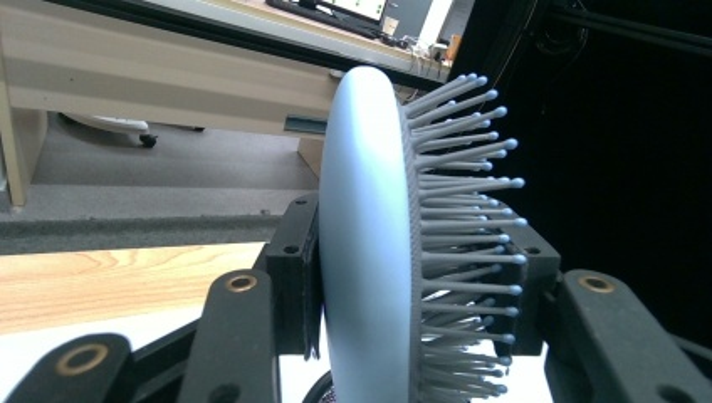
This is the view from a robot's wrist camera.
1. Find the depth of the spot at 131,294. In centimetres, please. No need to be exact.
Roughly 29 cm
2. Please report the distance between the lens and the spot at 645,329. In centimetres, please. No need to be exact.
Roughly 6 cm
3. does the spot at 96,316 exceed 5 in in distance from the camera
Yep
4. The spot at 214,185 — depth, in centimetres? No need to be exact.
Roughly 156 cm
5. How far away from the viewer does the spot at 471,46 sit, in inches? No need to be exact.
Roughly 49 in
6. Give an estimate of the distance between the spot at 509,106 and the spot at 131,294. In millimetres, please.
Roughly 1326 mm
